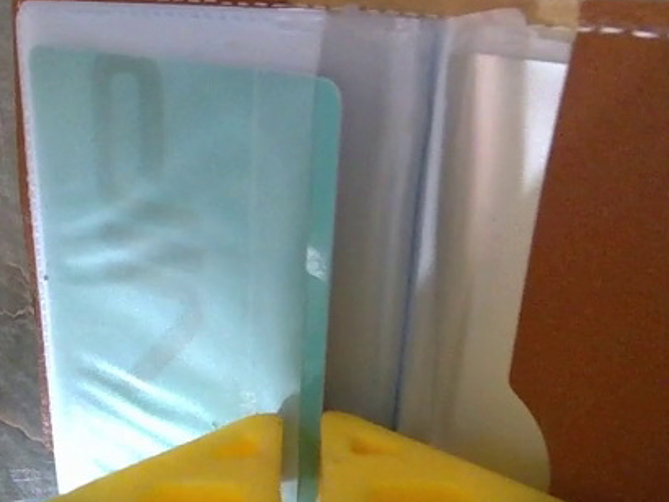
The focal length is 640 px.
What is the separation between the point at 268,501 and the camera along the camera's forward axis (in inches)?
2.68

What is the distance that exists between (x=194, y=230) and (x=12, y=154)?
2.82 inches

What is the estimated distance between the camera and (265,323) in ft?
0.29

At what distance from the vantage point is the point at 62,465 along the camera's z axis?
0.401 feet

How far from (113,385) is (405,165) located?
0.07m

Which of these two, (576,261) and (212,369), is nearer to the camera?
(576,261)

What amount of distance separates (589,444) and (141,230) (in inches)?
2.56

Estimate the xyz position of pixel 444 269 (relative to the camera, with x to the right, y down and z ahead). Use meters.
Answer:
(0.013, 0.002, 0.076)

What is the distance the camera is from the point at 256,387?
0.302 feet

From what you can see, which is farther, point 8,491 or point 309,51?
point 8,491

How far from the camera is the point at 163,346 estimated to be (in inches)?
3.88

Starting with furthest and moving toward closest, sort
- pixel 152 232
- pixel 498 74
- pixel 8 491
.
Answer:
pixel 8 491 > pixel 152 232 > pixel 498 74

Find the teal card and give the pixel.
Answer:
[185,259]

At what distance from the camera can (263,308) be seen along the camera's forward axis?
8.7cm

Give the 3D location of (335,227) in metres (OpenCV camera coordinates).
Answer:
(0.000, -0.003, 0.081)

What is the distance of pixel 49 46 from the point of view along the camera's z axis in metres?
0.09

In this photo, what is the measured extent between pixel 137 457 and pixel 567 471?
0.231ft

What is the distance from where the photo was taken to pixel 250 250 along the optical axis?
0.09 metres
